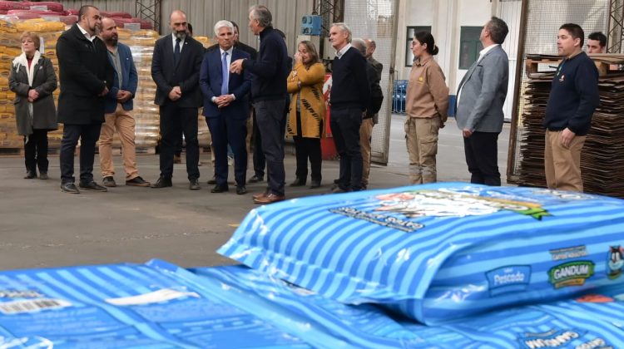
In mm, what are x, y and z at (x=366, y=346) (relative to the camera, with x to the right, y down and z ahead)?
(166, 526, 2662)

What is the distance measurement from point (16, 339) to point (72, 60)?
717 centimetres

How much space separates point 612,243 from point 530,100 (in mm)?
7090

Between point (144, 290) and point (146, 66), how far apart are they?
11029mm

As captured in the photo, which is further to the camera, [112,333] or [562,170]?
[562,170]

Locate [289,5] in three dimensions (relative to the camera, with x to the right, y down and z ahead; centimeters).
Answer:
(-40, -295, 1520)

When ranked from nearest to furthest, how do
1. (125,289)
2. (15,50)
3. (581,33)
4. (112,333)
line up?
(112,333) → (125,289) → (581,33) → (15,50)

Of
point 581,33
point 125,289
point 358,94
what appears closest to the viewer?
point 125,289

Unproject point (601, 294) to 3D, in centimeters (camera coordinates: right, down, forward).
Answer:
(113, 47, 340)

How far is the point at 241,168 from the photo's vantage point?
31.8 feet

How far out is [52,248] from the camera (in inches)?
260

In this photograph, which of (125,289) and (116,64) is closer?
(125,289)

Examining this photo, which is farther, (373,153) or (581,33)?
(373,153)

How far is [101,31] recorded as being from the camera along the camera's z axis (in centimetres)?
995

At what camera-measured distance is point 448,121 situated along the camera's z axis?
85.3 ft

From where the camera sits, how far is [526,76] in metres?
11.0

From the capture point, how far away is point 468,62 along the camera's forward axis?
30.8 metres

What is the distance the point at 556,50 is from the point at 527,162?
135cm

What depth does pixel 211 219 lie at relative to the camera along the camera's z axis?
8.08 meters

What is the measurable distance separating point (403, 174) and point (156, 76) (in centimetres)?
408

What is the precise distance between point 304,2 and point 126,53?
5.24m

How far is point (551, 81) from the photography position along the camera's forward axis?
388 inches

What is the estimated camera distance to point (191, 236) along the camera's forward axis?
7.27 meters
